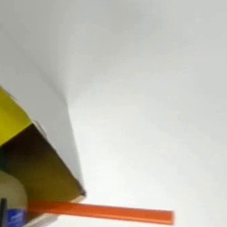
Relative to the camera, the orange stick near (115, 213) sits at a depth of 267 millimeters.
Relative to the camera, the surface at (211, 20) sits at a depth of 341 millimeters.
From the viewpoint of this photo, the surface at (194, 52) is 353 millimeters away.
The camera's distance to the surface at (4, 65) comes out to 250 millimeters.
